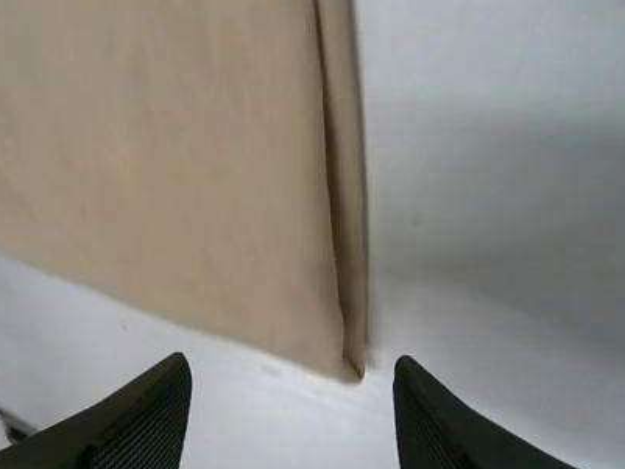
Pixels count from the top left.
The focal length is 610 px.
Question: Point (536, 212) is it farther from camera than point (474, 349)? Answer yes or no.
Answer: No.

Question: Find how much deeper point (123, 17) is than point (477, 14) in this image. Answer in a sentence.
Answer: The gap is 2.2 inches.

Question: Using depth, how far is point (123, 17) from point (261, 404)? Tell me briefly.
Answer: Best guess: 6.8 inches.

Question: Could you figure out which of point (497, 287) and point (261, 404) is farther away? Tell me briefly.
Answer: Point (261, 404).

Question: Find the distance between point (474, 349) and point (477, 14). Answer in a sentence.
Answer: My estimate is 3.8 inches.

Question: please estimate depth for point (345, 214)
Tell me briefly.
Answer: 7.0 inches.

